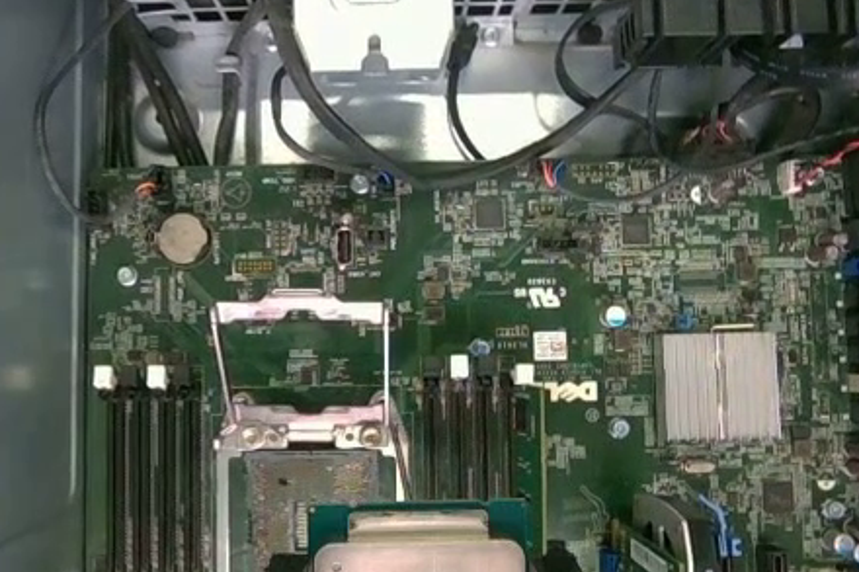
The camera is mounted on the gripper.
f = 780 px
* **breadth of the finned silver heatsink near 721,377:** 45 millimetres.
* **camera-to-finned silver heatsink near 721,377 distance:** 295 millimetres.
